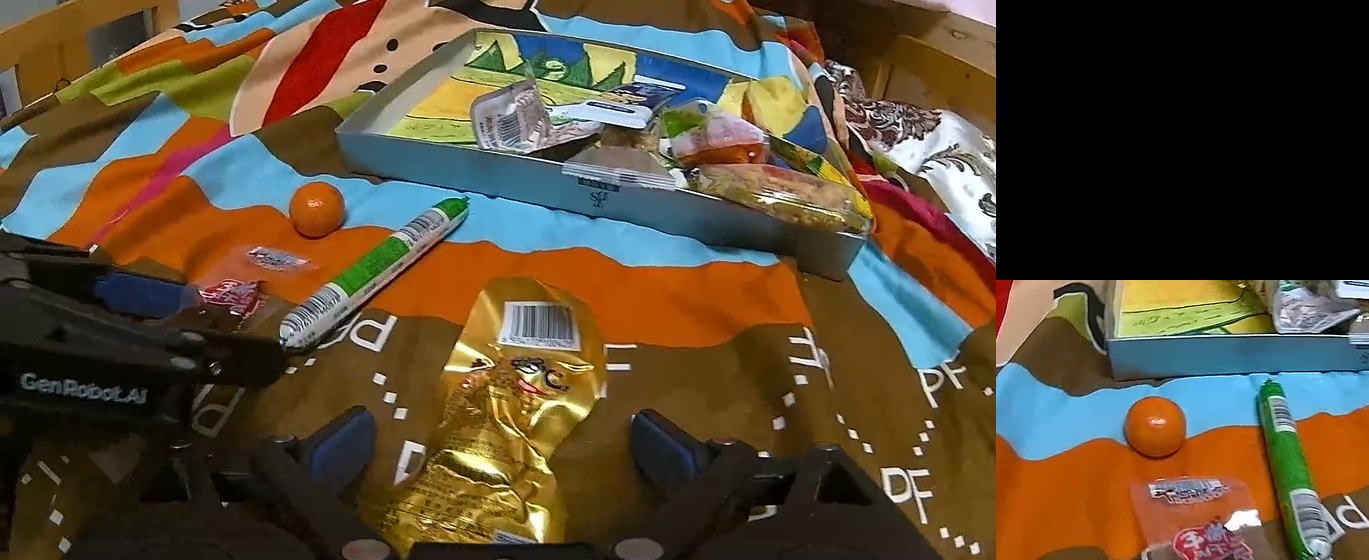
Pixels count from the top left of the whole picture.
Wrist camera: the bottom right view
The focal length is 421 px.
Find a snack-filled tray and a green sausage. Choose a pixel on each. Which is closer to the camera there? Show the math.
Snack-filled tray: pixel (1239, 355), depth ≈ 27.6 cm
Green sausage: pixel (1288, 470), depth ≈ 20.2 cm
Comparison: 20.2 < 27.6
Closer to the camera: green sausage
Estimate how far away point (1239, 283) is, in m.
0.376
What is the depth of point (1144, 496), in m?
0.183
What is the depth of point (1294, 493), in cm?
18.9
